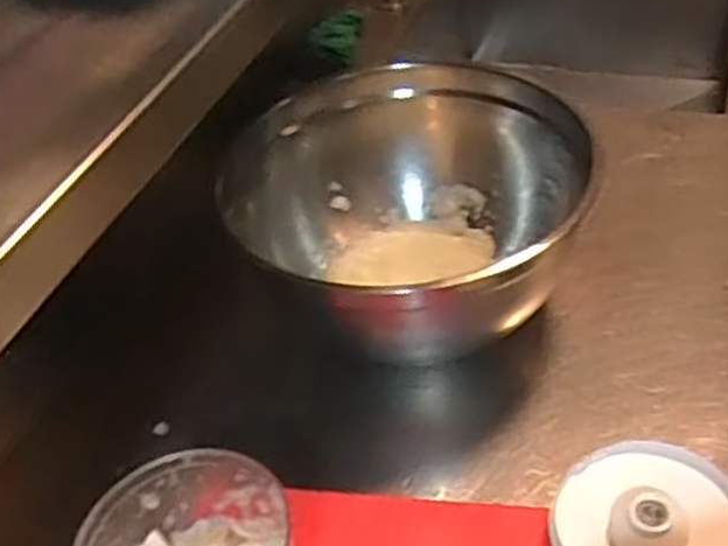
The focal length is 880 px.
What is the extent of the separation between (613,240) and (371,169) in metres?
0.247

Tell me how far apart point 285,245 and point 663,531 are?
37.9cm

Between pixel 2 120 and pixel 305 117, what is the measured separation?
0.348 m

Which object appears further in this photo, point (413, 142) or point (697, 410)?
point (413, 142)

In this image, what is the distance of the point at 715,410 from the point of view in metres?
0.691

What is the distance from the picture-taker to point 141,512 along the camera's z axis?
58.6 centimetres

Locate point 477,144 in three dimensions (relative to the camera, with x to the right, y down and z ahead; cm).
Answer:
(11.0, -12.4, 85.2)

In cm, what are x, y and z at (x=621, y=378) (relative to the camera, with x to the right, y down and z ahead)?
(21.6, 8.9, 73.2)

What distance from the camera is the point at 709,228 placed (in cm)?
85.1

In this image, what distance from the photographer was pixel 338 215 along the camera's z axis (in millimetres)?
869

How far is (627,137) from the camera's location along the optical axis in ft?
3.211

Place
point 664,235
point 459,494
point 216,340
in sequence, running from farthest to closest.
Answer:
1. point 664,235
2. point 216,340
3. point 459,494

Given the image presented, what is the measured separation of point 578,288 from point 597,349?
70 mm

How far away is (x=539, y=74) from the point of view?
5.083 feet

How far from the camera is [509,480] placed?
0.670 meters

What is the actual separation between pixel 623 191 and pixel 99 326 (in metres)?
0.534

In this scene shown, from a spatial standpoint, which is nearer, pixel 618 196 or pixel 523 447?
pixel 523 447

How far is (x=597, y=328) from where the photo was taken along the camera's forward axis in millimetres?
774

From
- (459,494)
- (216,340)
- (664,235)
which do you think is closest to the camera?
(459,494)

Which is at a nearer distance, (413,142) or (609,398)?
(609,398)

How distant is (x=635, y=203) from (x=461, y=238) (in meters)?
0.187

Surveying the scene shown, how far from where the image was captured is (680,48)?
1455 millimetres

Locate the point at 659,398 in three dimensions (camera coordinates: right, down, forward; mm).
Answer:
(241, 102, 708)
